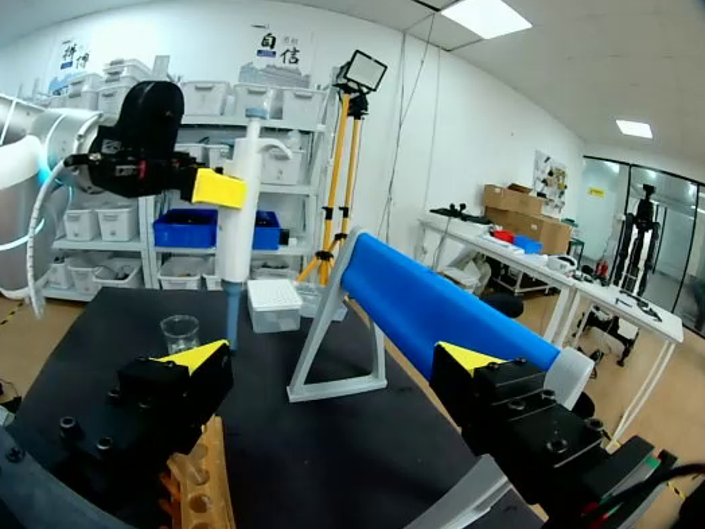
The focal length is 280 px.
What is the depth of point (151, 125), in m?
0.21
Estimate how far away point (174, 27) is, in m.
1.58
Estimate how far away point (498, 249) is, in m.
1.64
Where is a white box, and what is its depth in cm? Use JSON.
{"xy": [272, 298], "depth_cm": 58.3}
